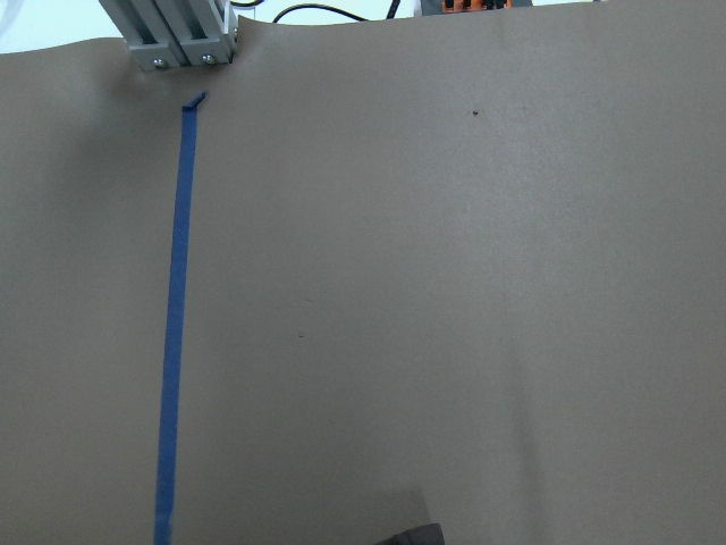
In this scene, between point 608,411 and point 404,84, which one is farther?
point 404,84

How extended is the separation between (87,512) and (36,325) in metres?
0.114

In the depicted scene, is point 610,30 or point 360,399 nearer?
point 360,399

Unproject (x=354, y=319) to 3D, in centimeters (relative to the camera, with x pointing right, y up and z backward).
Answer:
(-0.6, -2.8, -30.1)

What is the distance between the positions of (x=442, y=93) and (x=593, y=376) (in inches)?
7.70

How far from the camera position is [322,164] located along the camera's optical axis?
33.3 cm

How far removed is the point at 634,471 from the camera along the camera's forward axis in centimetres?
26.7

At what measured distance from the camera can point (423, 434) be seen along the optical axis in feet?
0.918

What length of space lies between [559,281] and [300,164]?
0.173 m

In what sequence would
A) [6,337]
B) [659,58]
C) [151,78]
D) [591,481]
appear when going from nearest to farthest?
1. [591,481]
2. [6,337]
3. [659,58]
4. [151,78]

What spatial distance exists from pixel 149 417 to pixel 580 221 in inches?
10.69

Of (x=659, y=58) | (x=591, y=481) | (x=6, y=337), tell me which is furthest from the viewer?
(x=659, y=58)

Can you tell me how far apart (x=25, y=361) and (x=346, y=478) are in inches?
7.93

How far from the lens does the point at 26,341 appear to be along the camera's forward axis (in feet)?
1.025

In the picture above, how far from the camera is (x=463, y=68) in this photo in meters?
0.345

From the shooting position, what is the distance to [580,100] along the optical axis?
0.332 metres

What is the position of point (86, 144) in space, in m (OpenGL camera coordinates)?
(-0.185, 0.084, -0.350)

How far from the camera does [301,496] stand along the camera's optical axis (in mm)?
275

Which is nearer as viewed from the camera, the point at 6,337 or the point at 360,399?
the point at 360,399

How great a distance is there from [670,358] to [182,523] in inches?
10.82

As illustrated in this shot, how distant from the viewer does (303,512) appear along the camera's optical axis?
0.895 ft

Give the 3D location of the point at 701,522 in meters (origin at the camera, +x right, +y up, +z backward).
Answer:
(0.166, -0.124, -0.257)

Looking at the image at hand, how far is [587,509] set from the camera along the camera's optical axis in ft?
0.863
